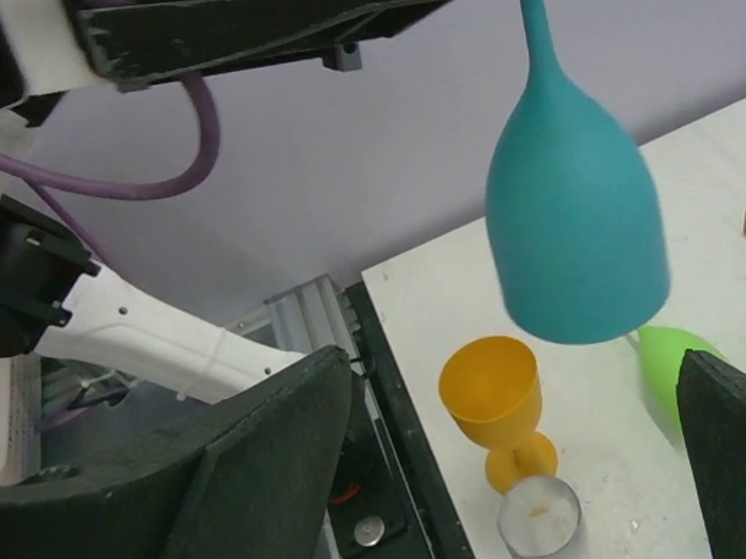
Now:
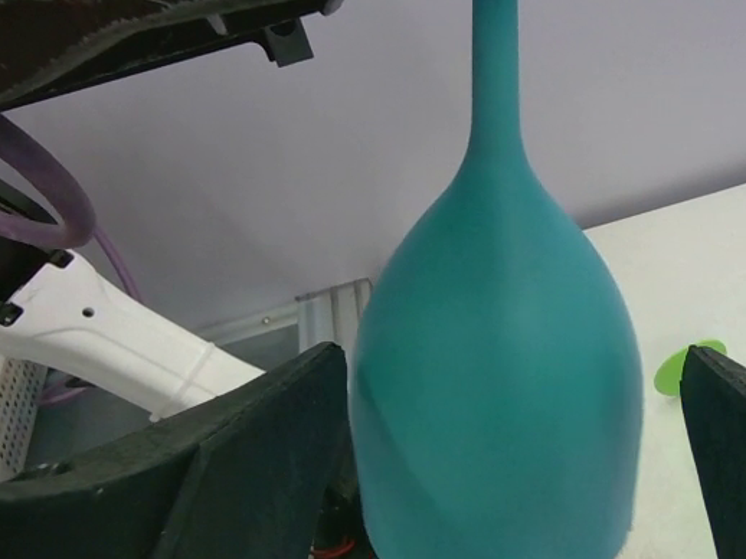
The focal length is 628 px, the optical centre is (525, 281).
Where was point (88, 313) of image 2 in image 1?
[123, 311]
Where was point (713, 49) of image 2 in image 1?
[595, 35]
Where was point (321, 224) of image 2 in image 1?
[280, 230]
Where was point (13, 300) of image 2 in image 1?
[63, 305]
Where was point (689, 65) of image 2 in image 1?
[577, 50]
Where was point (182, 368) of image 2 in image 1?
[205, 348]
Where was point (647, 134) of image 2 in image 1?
hidden
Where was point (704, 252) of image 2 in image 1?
hidden
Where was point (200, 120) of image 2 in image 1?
[163, 151]
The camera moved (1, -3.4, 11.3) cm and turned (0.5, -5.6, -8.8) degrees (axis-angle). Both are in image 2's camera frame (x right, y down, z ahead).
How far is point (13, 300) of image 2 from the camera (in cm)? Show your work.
In image 1: (63, 305)
Lens distortion: too large to triangulate
Estimated depth ~ 36.6 cm
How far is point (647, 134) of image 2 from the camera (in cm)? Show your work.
In image 1: hidden, so can't triangulate
Estimated depth ~ 73.1 cm
